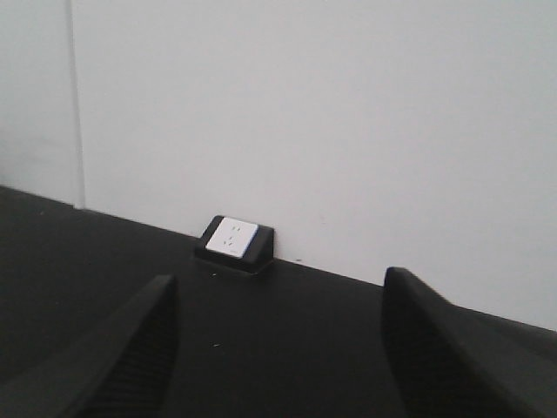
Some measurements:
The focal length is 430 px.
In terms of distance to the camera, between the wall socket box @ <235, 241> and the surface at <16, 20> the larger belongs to the surface at <16, 20>.
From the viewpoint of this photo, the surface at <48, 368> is 7 centimetres away.
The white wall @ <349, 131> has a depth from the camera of 78 centimetres.
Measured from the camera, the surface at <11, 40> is 111 centimetres away.
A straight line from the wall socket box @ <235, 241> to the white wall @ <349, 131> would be 32 centimetres long.
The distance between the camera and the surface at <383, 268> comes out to 83 centimetres.
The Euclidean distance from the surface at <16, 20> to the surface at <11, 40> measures 6 centimetres.
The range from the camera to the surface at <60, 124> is 112 centimetres.
